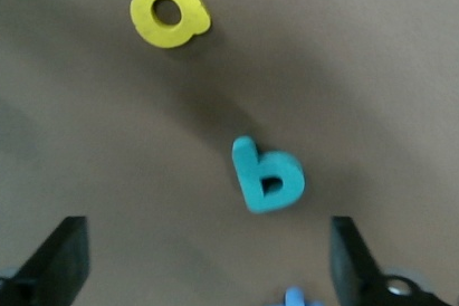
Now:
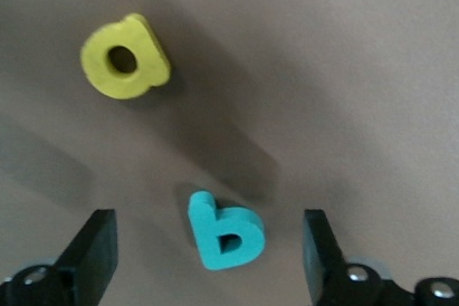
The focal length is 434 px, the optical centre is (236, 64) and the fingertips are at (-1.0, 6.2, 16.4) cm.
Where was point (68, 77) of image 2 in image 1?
[117, 30]
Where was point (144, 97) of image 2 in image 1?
[187, 46]
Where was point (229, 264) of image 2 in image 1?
[271, 206]
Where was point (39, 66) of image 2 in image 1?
[92, 21]
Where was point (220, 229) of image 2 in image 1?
[262, 172]
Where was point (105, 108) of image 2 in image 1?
[152, 58]
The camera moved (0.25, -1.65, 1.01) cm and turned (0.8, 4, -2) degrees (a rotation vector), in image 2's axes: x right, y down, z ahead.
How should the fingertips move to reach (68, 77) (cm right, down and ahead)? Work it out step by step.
In image 1: (117, 30)
Lens distortion: small
Corrected for the turn = (117, 30) rotated by (-0.8, -4, 2) degrees = (85, 31)
Shift in y = 31 - 77 = -46 px
Pixels from centre = 31 - 64 = -33 px
Depth = (focal length · move down - pixels from centre · move ahead) / shift = (434 · (-1.65) - (-33) · 1.01) / (-46) = (-716.1 - (-33.33)) / (-46) = -682.77 / (-46) = 14.8 cm
Right of the camera = (x - centre x) · depth / focal length = (68 - 236) · 14.8 / 434 = -5.7 cm
Down from the camera = (y - centre y) · depth / focal length = (77 - 64) · 14.8 / 434 = 0.4 cm
Offset = (right, down, depth) - fingertips = (-5.7, 0.4, 14.8) - (-1.0, 6.2, 16.4) = (-4.7, -5.8, -1.6) cm
Is that point where the fingertips would close? no
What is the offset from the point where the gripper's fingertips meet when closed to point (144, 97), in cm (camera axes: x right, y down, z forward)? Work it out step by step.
In image 1: (187, 46)
Lens distortion: small
Corrected for the turn = (187, 46) rotated by (-0.8, -4, 2) degrees = (157, 50)
Shift in y = 50 - 97 = -47 px
Pixels from centre = 50 - 64 = -14 px
Depth = (focal length · move down - pixels from centre · move ahead) / shift = (434 · (-1.65) - (-14) · 1.01) / (-47) = (-716.1 - (-14.14)) / (-47) = -701.96 / (-47) = 14.9 cm
Right of the camera = (x - centre x) · depth / focal length = (144 - 236) · 14.9 / 434 = -3.2 cm
Down from the camera = (y - centre y) · depth / focal length = (97 - 64) · 14.9 / 434 = 1.1 cm
Offset = (right, down, depth) - fingertips = (-3.2, 1.1, 14.9) - (-1.0, 6.2, 16.4) = (-2.2, -5.1, -1.5) cm
Is that point where the fingertips would close? no
